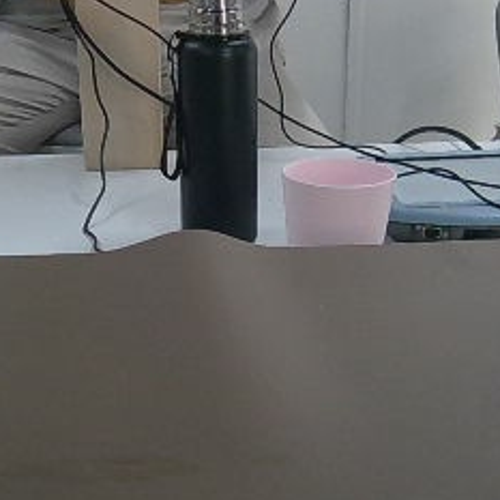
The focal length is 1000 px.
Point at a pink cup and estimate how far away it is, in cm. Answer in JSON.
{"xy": [337, 200], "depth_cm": 64.1}
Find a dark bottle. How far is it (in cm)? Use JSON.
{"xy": [217, 56], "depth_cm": 84.5}
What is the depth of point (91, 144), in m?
1.170
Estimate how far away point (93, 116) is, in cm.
115.8
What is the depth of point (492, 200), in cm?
91.8
